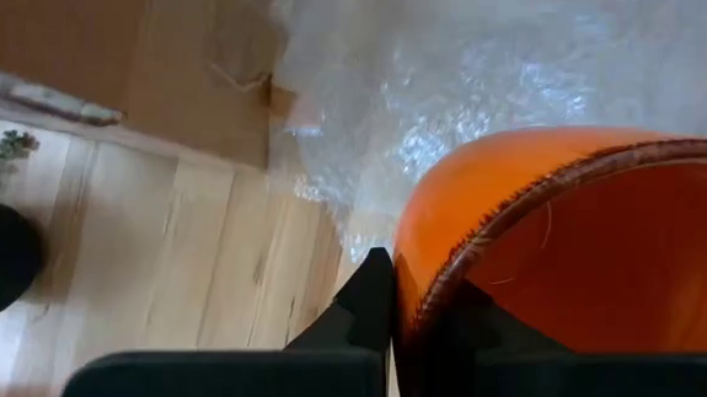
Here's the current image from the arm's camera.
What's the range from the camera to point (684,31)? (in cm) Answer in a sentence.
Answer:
In this image, the depth of point (684,31) is roughly 27.5 cm.
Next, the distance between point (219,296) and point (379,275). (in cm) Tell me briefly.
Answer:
Point (219,296) and point (379,275) sit about 25.3 cm from each other.
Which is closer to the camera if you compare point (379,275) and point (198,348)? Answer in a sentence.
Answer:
Of point (379,275) and point (198,348), the one in front from the camera's view is point (379,275).
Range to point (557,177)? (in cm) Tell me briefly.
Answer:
Along the camera's viewing axis, point (557,177) is 6.4 cm out.
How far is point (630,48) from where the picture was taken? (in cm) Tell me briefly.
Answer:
The distance from the camera to point (630,48) is 27.9 cm.
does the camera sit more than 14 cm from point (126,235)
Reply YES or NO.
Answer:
YES.
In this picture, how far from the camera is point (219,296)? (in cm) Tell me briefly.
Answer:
The scene depth at point (219,296) is 30.7 cm.
